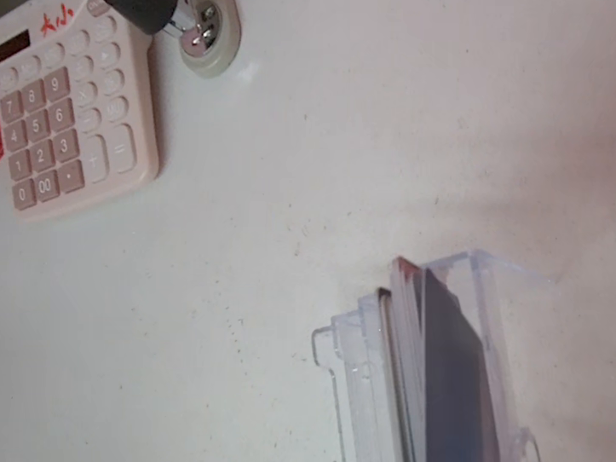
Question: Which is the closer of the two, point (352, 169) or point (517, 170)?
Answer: Point (517, 170), it seems.

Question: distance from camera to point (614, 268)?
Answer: The depth is 7.8 inches.

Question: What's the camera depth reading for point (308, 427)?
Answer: About 10.6 inches from the camera.

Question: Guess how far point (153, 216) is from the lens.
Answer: 13.7 inches, roughly.

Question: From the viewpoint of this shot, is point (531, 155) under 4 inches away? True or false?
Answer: False

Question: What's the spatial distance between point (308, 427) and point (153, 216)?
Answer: Just about 5.8 inches.

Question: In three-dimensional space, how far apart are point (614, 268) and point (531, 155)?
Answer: Estimated: 2.2 inches.

